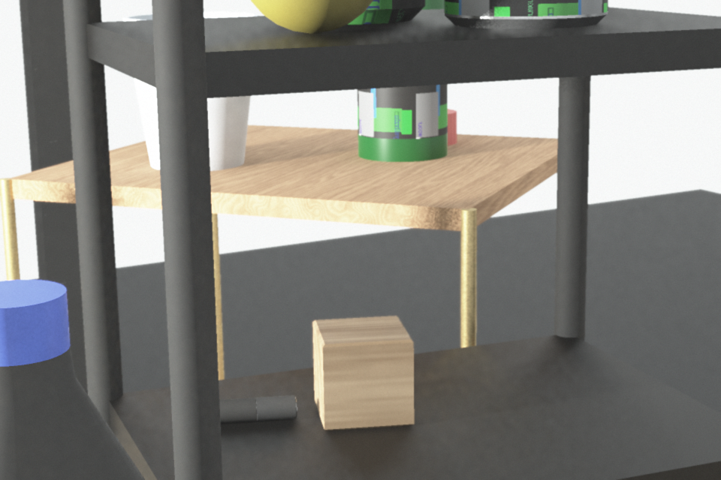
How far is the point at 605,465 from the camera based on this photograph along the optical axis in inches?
21.59

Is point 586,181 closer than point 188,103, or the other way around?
point 188,103

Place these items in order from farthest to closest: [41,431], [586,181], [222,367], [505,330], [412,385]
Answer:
[505,330]
[222,367]
[586,181]
[412,385]
[41,431]

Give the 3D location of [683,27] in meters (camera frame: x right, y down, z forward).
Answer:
(0.124, -0.082, 0.517)

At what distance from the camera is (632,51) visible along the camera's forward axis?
49.7cm

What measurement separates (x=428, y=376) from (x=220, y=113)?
0.257 m

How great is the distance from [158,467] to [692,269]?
480.0 centimetres

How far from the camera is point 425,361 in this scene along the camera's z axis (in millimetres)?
684

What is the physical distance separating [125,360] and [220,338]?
3133mm

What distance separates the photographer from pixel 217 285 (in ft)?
3.572

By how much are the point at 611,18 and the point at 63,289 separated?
0.300m

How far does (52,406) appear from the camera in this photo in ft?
1.179

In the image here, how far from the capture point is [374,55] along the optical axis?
0.460 meters

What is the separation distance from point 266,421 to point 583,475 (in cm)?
14.7

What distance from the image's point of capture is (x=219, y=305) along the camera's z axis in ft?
3.587

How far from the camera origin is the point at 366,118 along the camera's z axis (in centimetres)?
87.3

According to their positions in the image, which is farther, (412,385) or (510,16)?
(412,385)

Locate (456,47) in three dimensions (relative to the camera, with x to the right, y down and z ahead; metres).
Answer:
(0.034, -0.068, 0.471)

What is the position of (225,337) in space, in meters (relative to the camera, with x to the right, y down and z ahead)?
(-0.440, 0.317, 4.382)

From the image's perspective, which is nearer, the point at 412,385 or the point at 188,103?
the point at 188,103

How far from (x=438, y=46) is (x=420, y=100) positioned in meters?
0.393

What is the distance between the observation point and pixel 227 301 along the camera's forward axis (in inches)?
189.48

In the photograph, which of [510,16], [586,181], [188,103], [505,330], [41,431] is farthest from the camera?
[505,330]
